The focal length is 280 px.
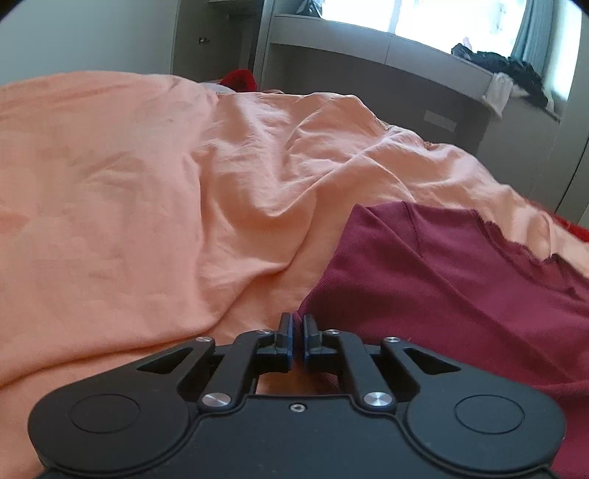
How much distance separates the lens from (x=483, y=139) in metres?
1.22

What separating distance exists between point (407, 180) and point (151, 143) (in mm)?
319

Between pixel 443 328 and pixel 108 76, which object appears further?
pixel 108 76

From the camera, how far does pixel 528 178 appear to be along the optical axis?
120.7 cm

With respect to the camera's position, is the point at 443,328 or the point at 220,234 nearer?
the point at 443,328

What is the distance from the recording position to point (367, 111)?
18.95 inches

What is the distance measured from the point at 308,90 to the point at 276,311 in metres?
2.07

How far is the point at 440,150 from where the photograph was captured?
451 mm

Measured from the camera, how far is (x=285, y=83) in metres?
1.66

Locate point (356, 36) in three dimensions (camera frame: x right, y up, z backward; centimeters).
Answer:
(31.2, 119.6, -113.4)

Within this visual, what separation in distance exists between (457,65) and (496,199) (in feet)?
4.22

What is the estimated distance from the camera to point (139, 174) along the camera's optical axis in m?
0.20

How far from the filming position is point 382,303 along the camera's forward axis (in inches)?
6.56

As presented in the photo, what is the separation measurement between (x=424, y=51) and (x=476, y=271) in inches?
58.45

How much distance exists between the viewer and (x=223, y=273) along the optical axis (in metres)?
0.18

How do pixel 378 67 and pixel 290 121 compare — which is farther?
pixel 378 67

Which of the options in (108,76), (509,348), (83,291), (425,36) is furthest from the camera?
(425,36)

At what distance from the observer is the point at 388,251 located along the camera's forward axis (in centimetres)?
19.9

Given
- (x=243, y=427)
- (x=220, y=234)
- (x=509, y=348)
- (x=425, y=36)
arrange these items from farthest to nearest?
(x=425, y=36)
(x=220, y=234)
(x=509, y=348)
(x=243, y=427)

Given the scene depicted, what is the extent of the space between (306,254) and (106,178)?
0.595 ft

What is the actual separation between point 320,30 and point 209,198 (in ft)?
5.00

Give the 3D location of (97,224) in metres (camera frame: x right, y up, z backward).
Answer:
(-0.133, 0.021, -0.146)

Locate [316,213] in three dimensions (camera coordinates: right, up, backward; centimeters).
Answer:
(1.5, 3.8, -24.8)
